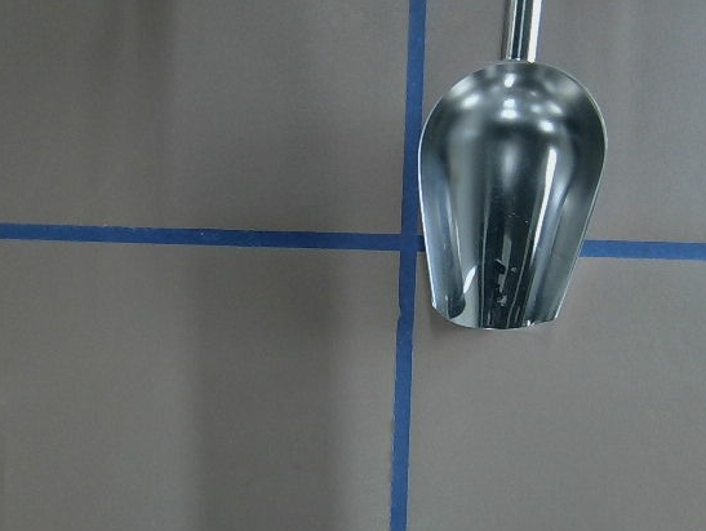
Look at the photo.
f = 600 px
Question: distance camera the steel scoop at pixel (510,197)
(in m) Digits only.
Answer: 0.316

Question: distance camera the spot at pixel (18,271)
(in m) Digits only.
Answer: 0.378

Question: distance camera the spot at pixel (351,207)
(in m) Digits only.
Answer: 0.359

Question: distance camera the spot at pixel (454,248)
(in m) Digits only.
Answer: 0.328

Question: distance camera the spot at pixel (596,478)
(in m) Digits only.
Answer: 0.348

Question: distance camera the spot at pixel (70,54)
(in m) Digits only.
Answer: 0.374

